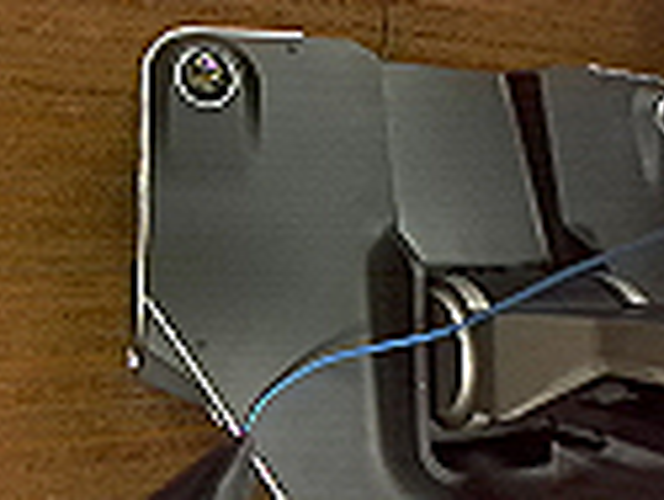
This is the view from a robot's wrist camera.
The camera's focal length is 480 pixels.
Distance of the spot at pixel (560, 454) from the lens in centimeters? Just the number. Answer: 42.7
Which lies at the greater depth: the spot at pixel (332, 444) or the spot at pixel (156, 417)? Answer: spot at pixel (156, 417)
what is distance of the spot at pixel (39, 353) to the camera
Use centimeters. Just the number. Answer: 62.4
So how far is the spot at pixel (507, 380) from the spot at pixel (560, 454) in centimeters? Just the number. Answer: 15.2
